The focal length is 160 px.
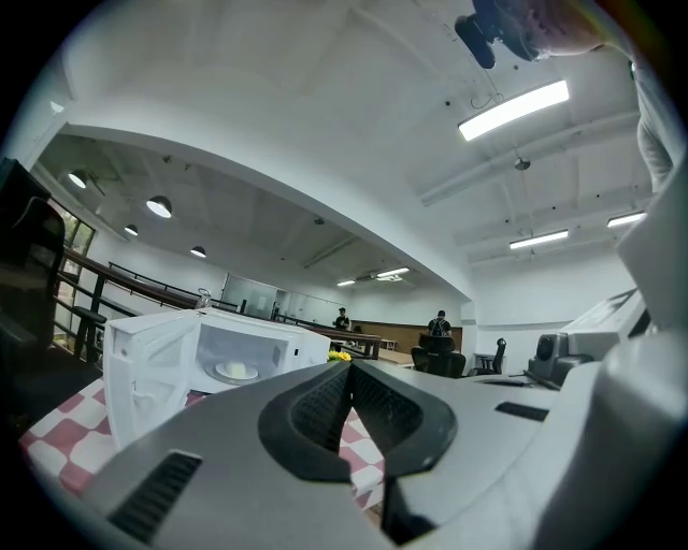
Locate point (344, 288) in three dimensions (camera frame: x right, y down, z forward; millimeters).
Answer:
(-52, 403, 6219)

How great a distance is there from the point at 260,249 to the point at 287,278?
1.446 metres

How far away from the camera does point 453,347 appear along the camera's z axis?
45.75 inches

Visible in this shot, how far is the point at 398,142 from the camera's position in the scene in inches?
77.39

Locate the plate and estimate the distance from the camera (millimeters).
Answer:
(237, 373), 440 millimeters

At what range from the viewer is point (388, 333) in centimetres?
524.0

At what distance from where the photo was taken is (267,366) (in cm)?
60.8

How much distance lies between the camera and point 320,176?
1.574 metres

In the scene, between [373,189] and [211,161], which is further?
[373,189]

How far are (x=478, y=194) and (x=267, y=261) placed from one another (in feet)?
20.423

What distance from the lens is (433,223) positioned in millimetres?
2917

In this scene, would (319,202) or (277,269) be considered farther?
(277,269)

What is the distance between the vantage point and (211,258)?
4483 millimetres

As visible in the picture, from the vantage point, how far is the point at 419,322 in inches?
185.23

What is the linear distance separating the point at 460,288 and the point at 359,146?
3.486 meters

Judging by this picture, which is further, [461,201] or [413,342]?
[413,342]

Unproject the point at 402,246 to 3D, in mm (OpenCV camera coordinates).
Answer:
(781, -435, 2151)

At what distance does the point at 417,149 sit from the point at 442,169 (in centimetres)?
54.1
